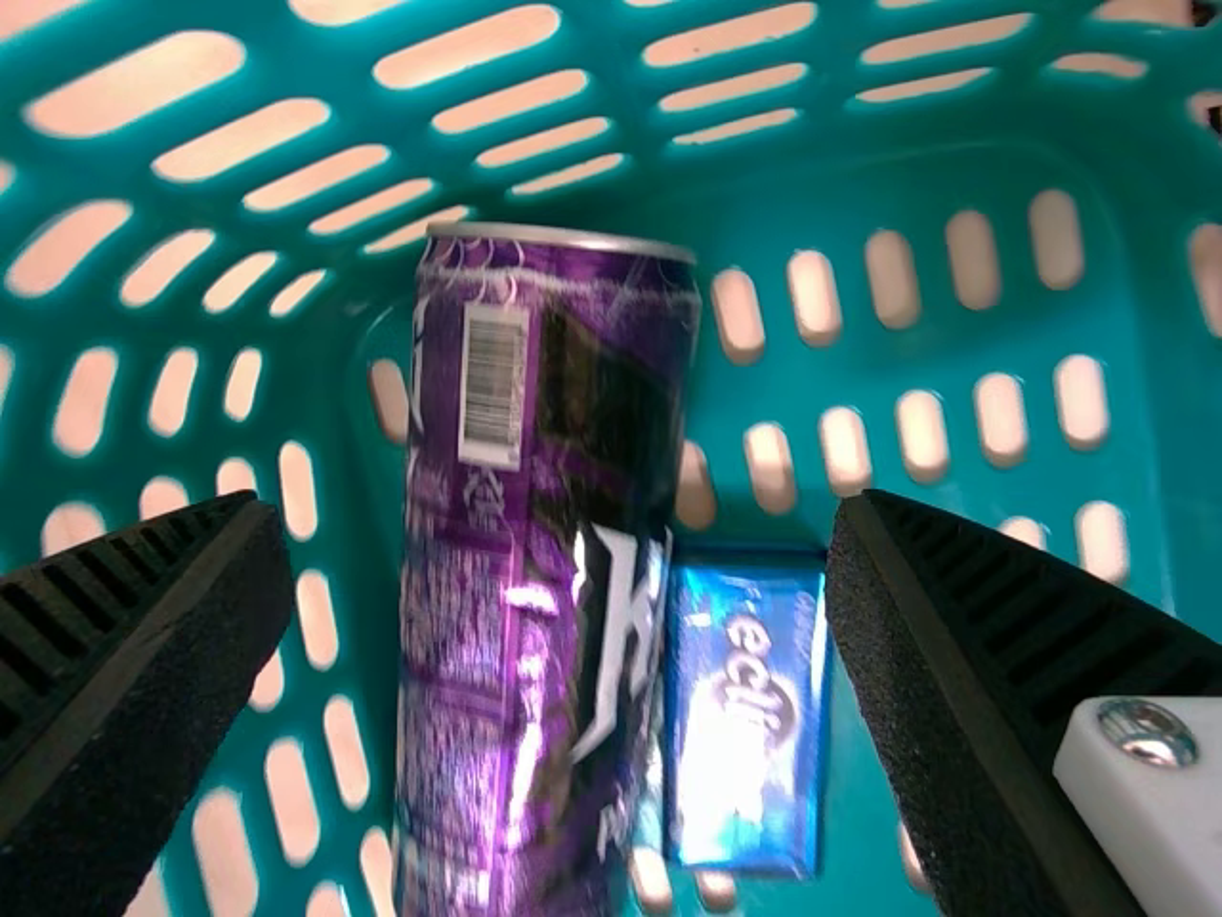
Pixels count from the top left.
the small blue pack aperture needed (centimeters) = 3.6
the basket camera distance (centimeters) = 16.3
